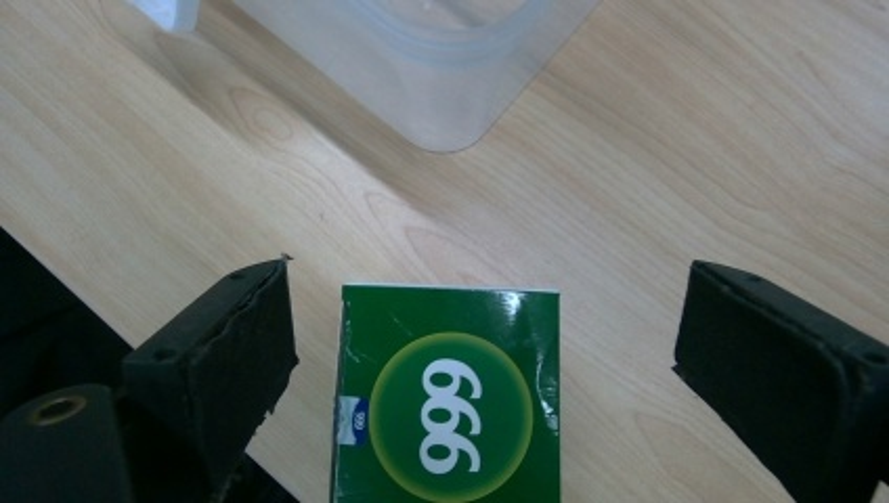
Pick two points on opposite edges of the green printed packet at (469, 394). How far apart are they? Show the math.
Real size: about 7.3 cm
Endpoints: (338, 394), (558, 394)
Size in the image = 558 - 338 = 220 px
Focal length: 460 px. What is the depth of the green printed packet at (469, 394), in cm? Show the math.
Distance = focal length * real size / size in the image = 460 * 7.3 / 220 = 15.3 cm
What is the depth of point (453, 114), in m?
0.203
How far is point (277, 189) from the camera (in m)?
0.240
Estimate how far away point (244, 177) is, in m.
0.241
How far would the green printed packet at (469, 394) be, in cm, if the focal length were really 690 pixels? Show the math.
Distance = focal length * real size / size in the image = 690 * 7.3 / 220 = 22.9 cm
